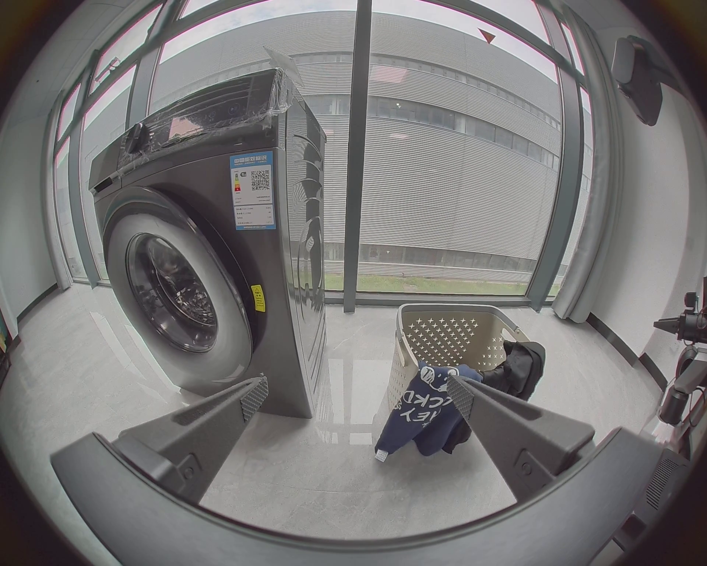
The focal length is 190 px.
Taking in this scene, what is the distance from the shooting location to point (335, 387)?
0.665 meters

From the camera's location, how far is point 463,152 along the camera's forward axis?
0.845 metres

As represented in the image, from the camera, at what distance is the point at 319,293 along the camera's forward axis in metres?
0.613

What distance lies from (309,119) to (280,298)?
36.5 centimetres

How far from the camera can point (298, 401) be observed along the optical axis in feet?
1.569

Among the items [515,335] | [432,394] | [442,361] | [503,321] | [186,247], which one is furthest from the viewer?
[442,361]

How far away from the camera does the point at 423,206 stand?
99.4 cm

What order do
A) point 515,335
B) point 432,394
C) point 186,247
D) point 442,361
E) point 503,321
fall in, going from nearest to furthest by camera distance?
1. point 186,247
2. point 432,394
3. point 515,335
4. point 503,321
5. point 442,361

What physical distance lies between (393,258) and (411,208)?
309mm

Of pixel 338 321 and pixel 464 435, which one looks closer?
pixel 464 435

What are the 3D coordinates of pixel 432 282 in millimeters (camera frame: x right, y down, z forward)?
(523, -1, 1212)

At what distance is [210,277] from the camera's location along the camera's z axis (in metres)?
0.259

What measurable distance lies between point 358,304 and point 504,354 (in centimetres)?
82.7

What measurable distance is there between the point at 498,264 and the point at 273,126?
1.488m

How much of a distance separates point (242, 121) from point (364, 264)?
3.282 feet

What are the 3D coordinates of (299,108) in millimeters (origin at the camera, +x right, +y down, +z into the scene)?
(-91, -298, 252)

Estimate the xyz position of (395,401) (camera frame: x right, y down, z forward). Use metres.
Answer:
(0.131, 0.363, 0.523)

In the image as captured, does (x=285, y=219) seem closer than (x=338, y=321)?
Yes

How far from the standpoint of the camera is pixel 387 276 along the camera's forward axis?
3.914 ft

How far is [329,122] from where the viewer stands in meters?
0.764

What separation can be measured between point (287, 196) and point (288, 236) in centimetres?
6.2

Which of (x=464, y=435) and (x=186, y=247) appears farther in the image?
(x=464, y=435)

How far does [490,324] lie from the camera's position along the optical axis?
56.3cm
